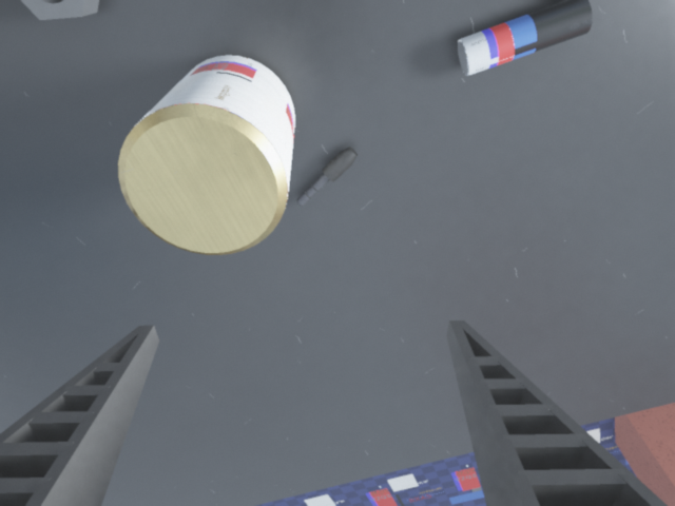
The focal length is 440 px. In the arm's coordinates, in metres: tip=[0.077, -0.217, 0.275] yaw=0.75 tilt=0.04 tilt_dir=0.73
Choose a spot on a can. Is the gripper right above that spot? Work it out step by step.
Can: pixel (212, 158)
Going straight down, the gripper lands at: (308, 106)
Gap right in the image ≈ -0.039 m
Gap up in the image ≈ 0.010 m, ignoring height (the point only appears below the landing spot because of the viewpoint)
Image right, in the arm's axes = (cos(yaw), sin(yaw)) = (cos(0.75), sin(0.75)) = (0.732, 0.682)
Image up, in the arm's axes = (-sin(yaw), cos(yaw)) = (-0.682, 0.732)
Move = gap right * image right + gap up * image up = -0.039 * (0.732, 0.682) + 0.010 * (-0.682, 0.732) = (-0.035, -0.019) m
Goal = tip + move = (0.077, -0.217) + (-0.035, -0.019) = (0.042, -0.236) m
Length of the move = sqrt((-0.035)^2 + (-0.019)^2) = 0.040 m
Lined up (within 0.02 m)? 0.040 >= 0.02, so no
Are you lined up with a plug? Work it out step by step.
Plug: pixel (330, 173)
Going straight down, the gripper lands at: (308, 106)
Gap right in the image ≈ 0.014 m
Gap up in the image ≈ -0.043 m
Image right, in the arm's axes = (cos(yaw), sin(yaw)) = (cos(0.75), sin(0.75)) = (0.732, 0.682)
Image up, in the arm's axes = (-sin(yaw), cos(yaw)) = (-0.682, 0.732)
Move = gap right * image right + gap up * image up = 0.014 * (0.732, 0.682) + (-0.043) * (-0.682, 0.732) = (0.040, -0.022) m
Goal = tip + move = (0.077, -0.217) + (0.040, -0.022) = (0.117, -0.239) m
Length of the move = sqrt(0.040^2 + (-0.022)^2) = 0.046 m
Lined up (within 0.02 m)? 0.046 >= 0.02, so no
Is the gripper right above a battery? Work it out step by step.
Battery: pixel (524, 35)
Going straight down, the gripper lands at: (308, 106)
Gap right in the image ≈ 0.124 m
Gap up in the image ≈ 0.042 m
Image right, in the arm's axes = (cos(yaw), sin(yaw)) = (cos(0.75), sin(0.75)) = (0.732, 0.682)
Image up, in the arm's axes = (-sin(yaw), cos(yaw)) = (-0.682, 0.732)
Move = gap right * image right + gap up * image up = 0.124 * (0.732, 0.682) + 0.042 * (-0.682, 0.732) = (0.062, 0.115) m
Goal = tip + move = (0.077, -0.217) + (0.062, 0.115) = (0.139, -0.102) m
Length of the move = sqrt(0.062^2 + 0.115^2) = 0.131 m
Lined up (within 0.02 m)? 0.131 >= 0.02, so no
